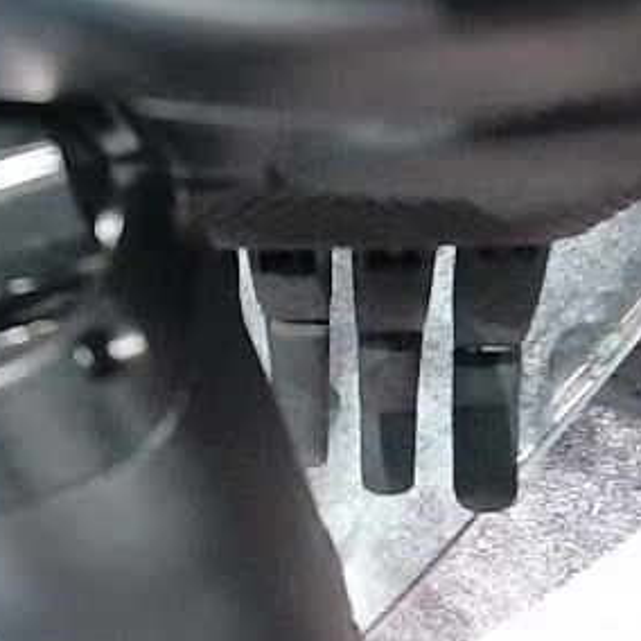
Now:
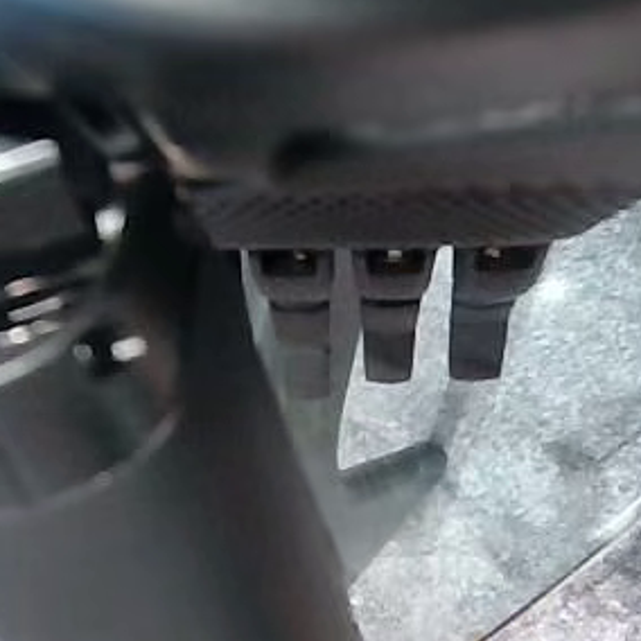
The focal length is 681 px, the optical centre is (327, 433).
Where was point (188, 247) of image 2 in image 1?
on the gripper
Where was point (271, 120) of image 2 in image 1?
on the gripper
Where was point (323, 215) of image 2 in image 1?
on the gripper
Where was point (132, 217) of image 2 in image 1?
on the gripper
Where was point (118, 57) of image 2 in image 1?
on the gripper
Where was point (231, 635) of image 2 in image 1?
on the gripper
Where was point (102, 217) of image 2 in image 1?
on the gripper
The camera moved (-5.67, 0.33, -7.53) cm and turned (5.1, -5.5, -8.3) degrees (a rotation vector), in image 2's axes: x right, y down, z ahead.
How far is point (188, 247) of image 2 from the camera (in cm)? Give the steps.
Match in image 1: it moves with the camera, so can't triangulate
Estimated depth ~ 5.9 cm
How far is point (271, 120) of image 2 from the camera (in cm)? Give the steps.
Match in image 1: it moves with the camera, so can't triangulate
Estimated depth ~ 5.1 cm
